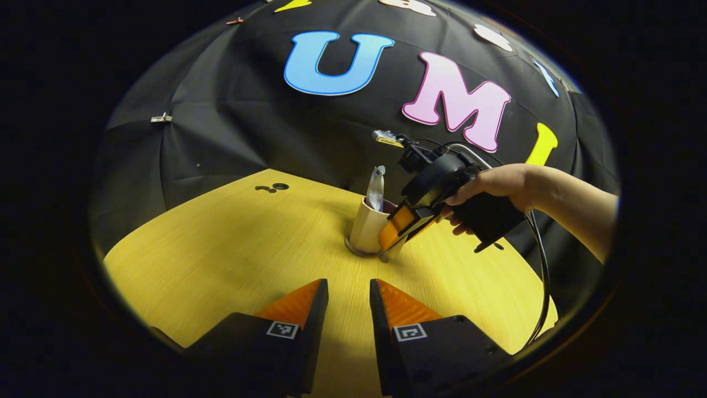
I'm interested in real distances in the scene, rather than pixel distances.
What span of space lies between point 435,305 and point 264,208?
435 millimetres

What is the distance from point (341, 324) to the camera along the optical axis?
0.593 ft

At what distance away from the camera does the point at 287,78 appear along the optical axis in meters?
0.379

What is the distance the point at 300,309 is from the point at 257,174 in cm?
60.0

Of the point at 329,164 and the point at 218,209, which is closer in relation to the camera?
the point at 218,209

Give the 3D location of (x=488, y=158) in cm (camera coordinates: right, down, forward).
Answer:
(46.7, -17.2, 45.9)

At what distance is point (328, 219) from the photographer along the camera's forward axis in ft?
1.435

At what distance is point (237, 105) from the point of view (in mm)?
427

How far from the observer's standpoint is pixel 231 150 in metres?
0.517

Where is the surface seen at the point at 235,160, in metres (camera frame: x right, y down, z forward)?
(-0.447, -0.183, 0.549)

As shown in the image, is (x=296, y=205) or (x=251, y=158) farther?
(x=251, y=158)

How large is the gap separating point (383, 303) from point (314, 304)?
0.159 ft

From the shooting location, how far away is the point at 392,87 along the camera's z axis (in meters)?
0.395

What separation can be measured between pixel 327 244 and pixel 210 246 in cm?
22.9

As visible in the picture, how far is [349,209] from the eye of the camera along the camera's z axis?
0.528m

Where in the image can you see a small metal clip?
(162,118)

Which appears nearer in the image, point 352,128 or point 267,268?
point 267,268

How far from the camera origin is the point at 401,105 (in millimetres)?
424
